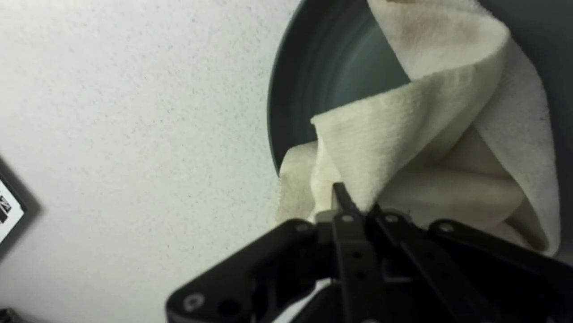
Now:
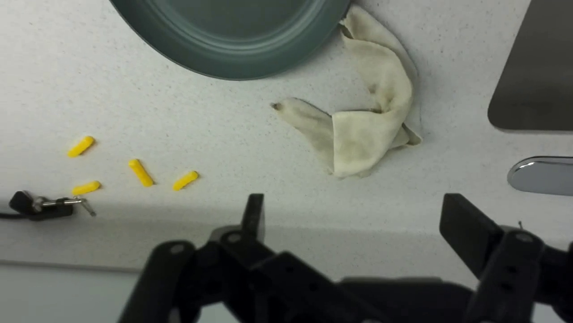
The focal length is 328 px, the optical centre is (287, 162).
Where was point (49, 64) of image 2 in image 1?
[200, 237]
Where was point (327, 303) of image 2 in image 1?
on the gripper
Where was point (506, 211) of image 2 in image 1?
out of view
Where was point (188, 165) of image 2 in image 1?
out of view
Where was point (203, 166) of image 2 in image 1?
out of view
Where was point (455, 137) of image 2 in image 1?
out of view
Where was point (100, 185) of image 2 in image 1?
out of view
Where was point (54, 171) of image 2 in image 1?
out of view
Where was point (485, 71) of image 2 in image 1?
out of view
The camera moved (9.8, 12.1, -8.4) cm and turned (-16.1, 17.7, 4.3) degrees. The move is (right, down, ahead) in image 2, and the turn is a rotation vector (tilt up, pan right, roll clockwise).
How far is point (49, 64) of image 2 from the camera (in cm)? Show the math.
Match in image 1: (200, 237)
Lens distortion: small
Without the rotation = (200, 237) rotated by (16.1, -17.7, -4.3) degrees = (85, 158)
Shift in y = 158 - 64 = 94 px
Pixels from centre = 158 - 162 = -4 px
Depth = (focal length * move down - pixels from centre * move ahead) / shift = (328 * 12.1 - (-4) * (-8.4)) / 94 = (3968.8 - 33.6) / 94 = 3935.2 / 94 = 41.9 cm
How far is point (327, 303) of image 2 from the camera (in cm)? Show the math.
Match in image 1: it moves with the camera, so can't triangulate
Depth ≈ 7.7 cm
